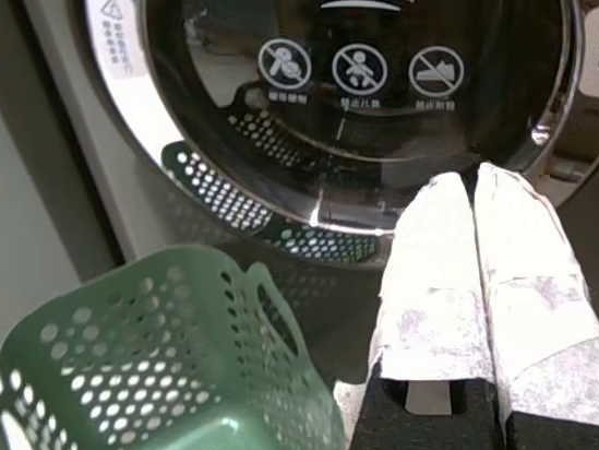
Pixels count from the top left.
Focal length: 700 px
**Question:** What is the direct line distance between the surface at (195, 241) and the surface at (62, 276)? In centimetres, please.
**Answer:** 23.3

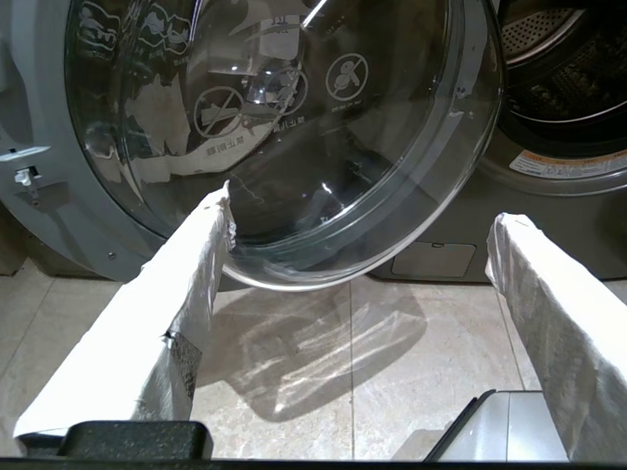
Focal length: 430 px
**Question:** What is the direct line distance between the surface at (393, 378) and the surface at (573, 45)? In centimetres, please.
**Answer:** 94.8

